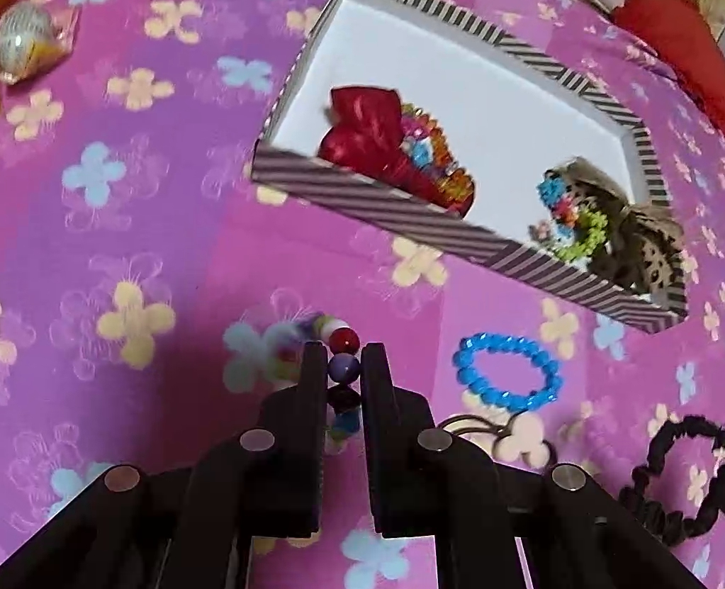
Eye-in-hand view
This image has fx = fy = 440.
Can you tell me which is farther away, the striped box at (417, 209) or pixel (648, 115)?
Pixel (648, 115)
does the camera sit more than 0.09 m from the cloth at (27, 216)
Yes
